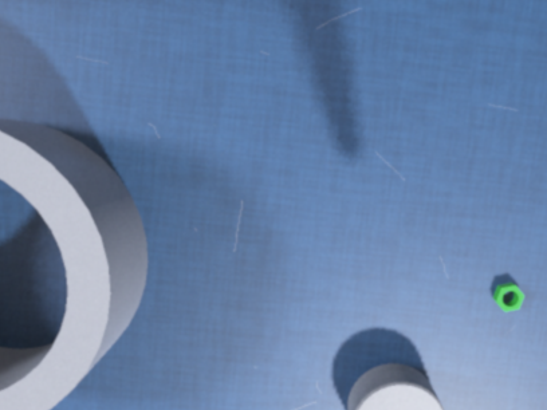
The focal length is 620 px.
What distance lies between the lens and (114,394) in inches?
9.83

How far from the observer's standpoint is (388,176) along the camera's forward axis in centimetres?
23.5

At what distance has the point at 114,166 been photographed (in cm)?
23.9

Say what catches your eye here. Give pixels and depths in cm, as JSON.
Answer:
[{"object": "nut", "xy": [514, 302], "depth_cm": 23.6}]

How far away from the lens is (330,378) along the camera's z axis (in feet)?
0.81

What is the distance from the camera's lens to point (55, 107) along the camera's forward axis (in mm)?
238

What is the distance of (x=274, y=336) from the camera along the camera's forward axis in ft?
0.80

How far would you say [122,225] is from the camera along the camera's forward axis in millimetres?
217

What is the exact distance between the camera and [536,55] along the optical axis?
8.98 inches

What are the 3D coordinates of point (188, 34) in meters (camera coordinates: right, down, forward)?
(-0.031, -0.062, 0.233)
